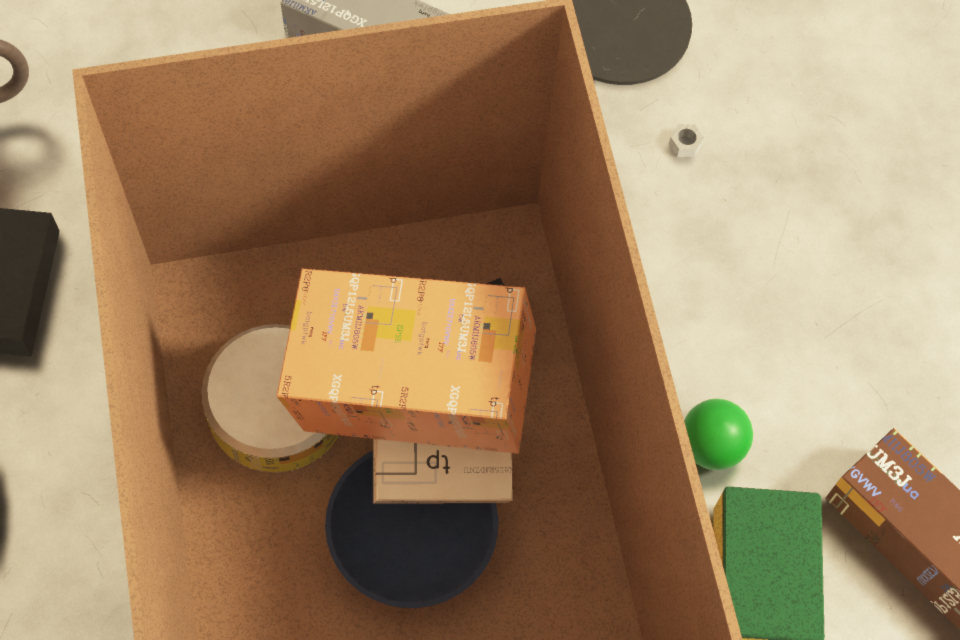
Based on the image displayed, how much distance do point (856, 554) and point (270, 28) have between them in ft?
1.703

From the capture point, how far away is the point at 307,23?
103.9 centimetres

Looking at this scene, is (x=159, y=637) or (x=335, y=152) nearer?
(x=159, y=637)

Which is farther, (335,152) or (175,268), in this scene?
(175,268)

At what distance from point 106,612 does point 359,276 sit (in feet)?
0.831

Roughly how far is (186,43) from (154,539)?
41.8cm

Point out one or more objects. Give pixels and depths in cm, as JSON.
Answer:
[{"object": "box", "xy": [409, 360], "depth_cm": 81.3}, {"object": "sponge", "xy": [772, 561], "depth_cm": 88.6}]

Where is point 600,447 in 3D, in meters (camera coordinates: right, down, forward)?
(0.072, 0.076, 0.934)

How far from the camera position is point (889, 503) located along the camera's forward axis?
0.899 metres

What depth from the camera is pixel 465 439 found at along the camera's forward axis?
842mm

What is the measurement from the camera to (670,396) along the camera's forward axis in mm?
730

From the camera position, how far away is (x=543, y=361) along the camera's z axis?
3.186 feet

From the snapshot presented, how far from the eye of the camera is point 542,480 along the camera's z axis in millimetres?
939

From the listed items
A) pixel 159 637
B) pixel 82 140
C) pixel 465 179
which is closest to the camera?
pixel 159 637

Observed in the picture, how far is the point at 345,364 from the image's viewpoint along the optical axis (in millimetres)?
817

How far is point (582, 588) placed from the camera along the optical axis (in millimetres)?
913

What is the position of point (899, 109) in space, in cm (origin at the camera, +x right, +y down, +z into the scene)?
(28.4, -14.3, 105.9)

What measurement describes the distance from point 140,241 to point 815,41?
0.479 meters
